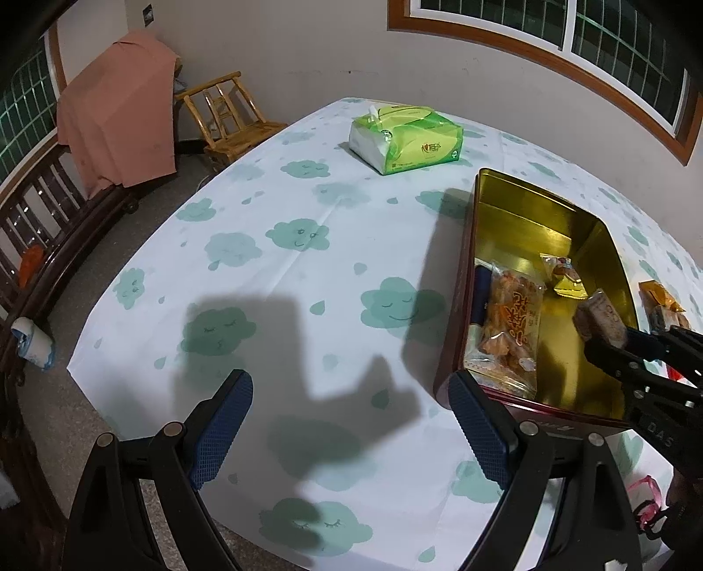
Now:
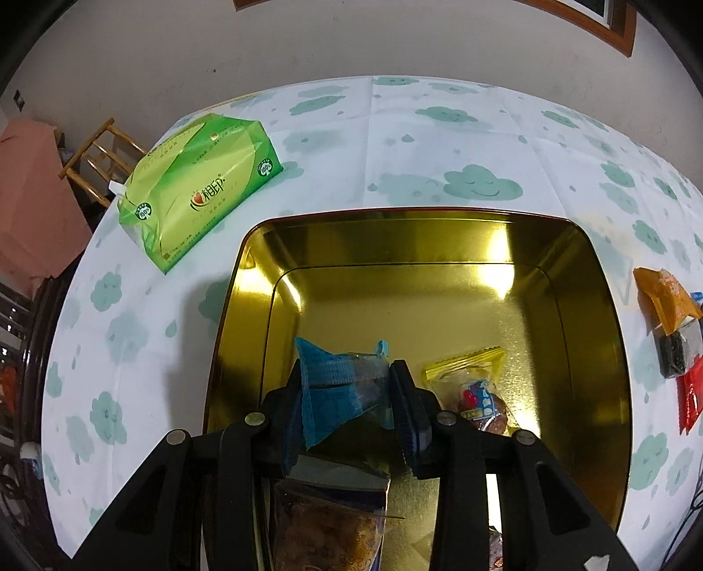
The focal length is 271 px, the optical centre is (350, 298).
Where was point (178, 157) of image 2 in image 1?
[418, 120]
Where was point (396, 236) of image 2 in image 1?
[530, 200]
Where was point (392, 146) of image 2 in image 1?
[516, 174]
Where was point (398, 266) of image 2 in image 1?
[523, 218]
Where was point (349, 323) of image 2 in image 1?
[503, 229]
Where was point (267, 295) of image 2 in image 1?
hidden
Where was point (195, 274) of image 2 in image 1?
[412, 183]
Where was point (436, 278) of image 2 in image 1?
[539, 229]
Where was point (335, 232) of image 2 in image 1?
[510, 187]
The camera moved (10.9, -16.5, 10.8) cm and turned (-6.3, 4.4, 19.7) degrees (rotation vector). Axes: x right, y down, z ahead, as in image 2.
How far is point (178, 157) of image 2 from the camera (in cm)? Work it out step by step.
Same point in image 1: (418, 120)
Lens distortion: too large to triangulate
Depth ≈ 15.2 cm
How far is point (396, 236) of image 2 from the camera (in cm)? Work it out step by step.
Same point in image 1: (530, 200)
Lens distortion: too large to triangulate
Depth ≈ 12.9 cm
